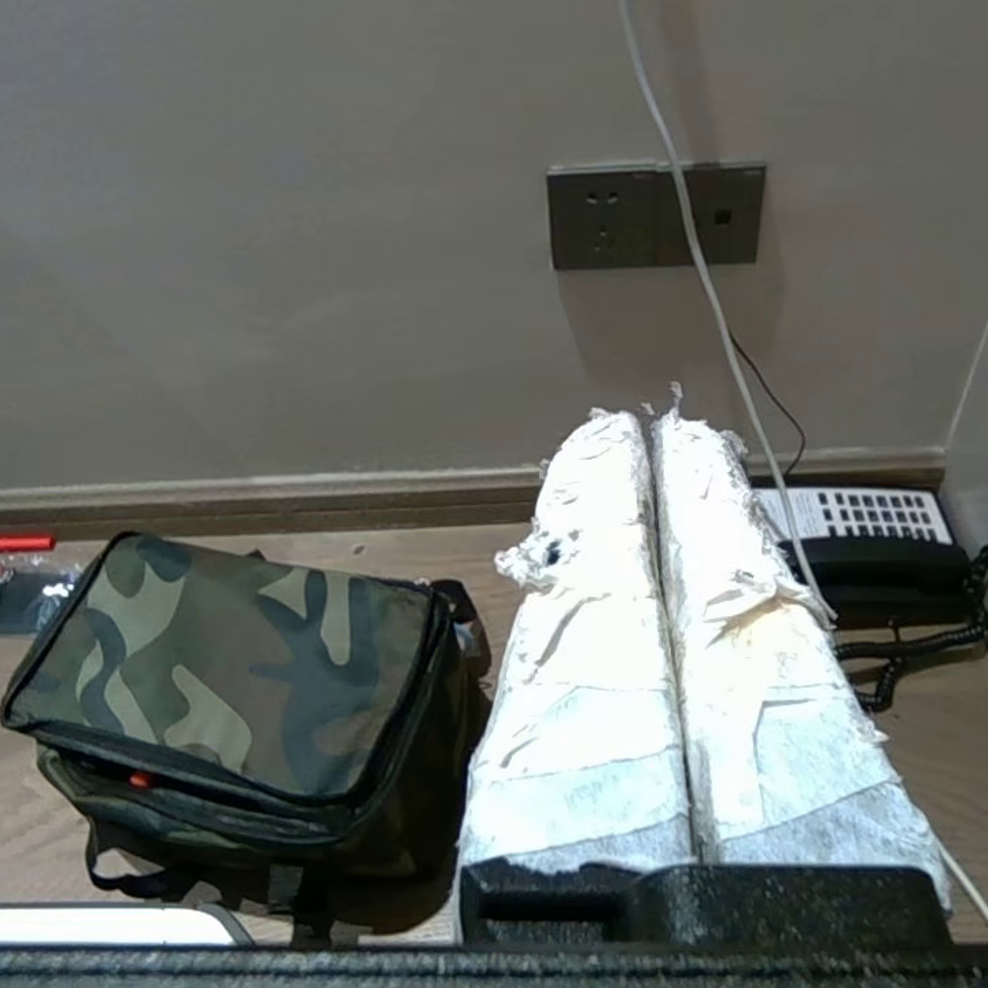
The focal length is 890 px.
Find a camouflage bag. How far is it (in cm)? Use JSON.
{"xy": [240, 695], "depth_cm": 67.2}
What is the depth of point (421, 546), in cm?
99.0
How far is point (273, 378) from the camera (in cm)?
87.0
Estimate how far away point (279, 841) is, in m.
0.616
